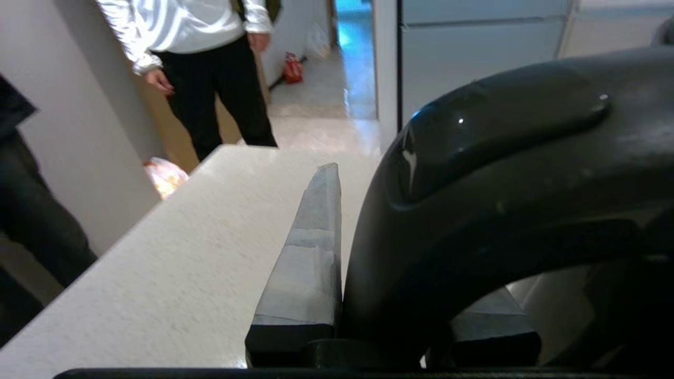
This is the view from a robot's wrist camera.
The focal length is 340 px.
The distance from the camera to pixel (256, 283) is 0.382 m.
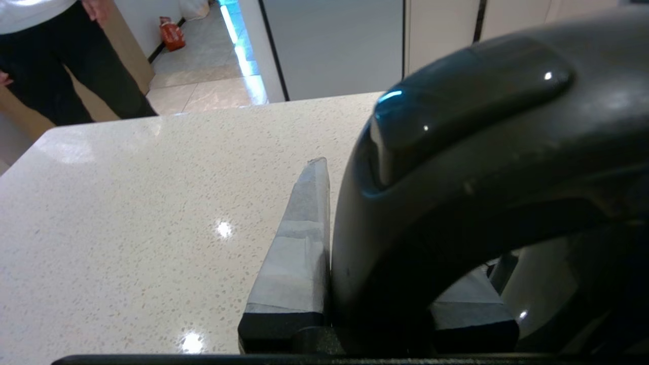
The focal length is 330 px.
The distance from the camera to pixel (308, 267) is 0.086 m.
